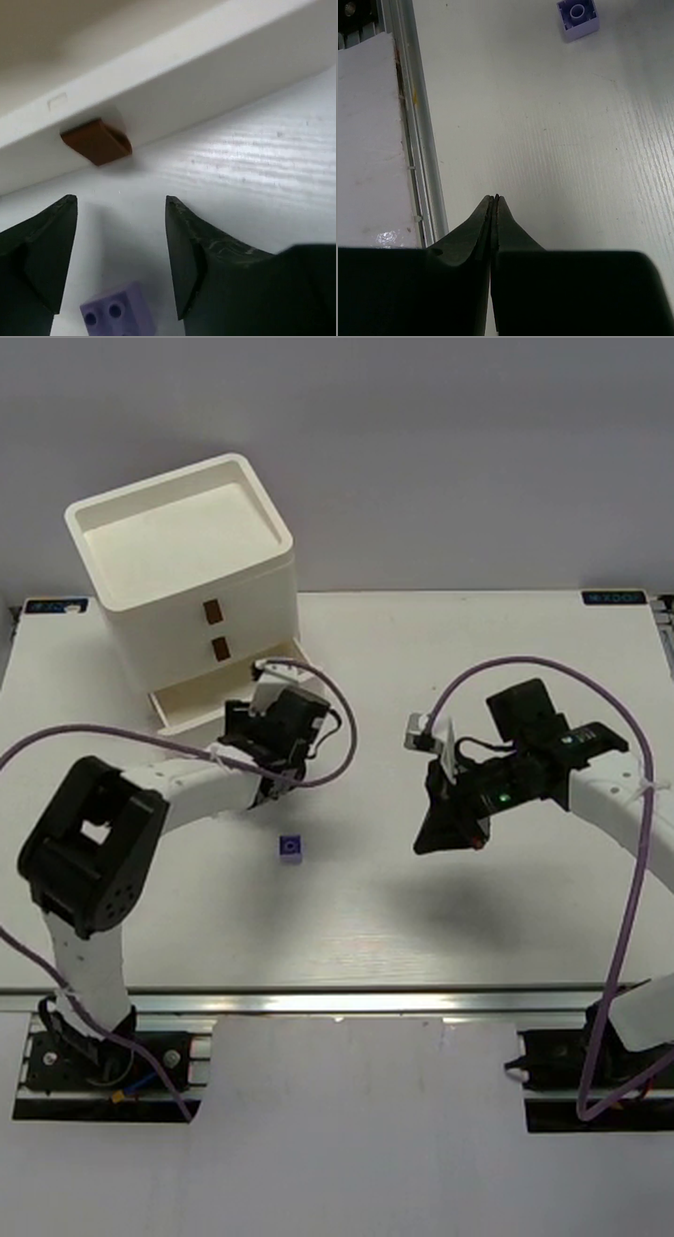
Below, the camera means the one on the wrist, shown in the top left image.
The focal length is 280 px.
The estimated depth of the light purple lego located at (118,315) from the camera is 14.7cm.
